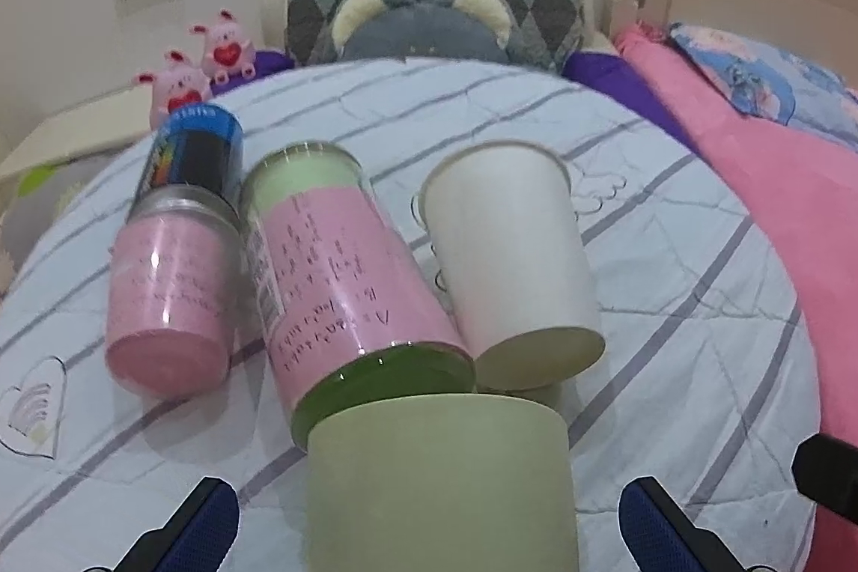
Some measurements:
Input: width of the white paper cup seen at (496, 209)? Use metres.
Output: 0.056 m
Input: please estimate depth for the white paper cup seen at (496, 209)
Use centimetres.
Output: 16.8 cm
